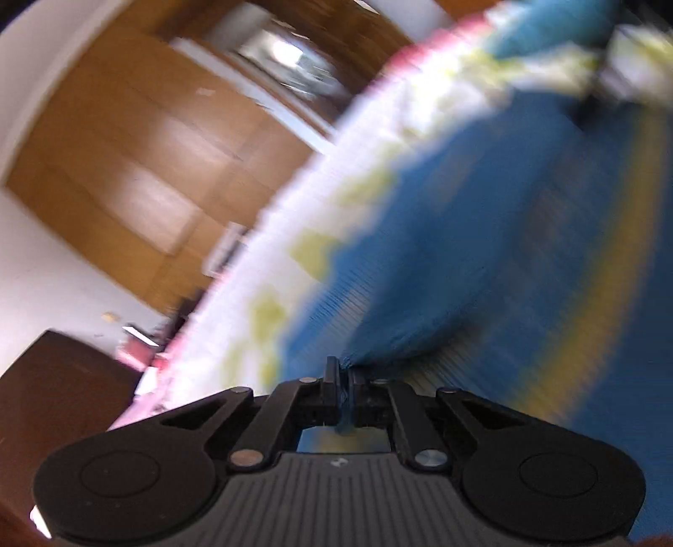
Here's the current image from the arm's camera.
The surface at (139,306) sits 6.6 ft from the camera.
Comparing how far the surface at (514,334) and the surface at (566,458) are from the camera, the farther is the surface at (514,334).
The straight-line distance between the surface at (139,306) and the surface at (514,334) is 8.0 ft.
Measured from the camera, the surface at (98,236) is 5.9 ft away.
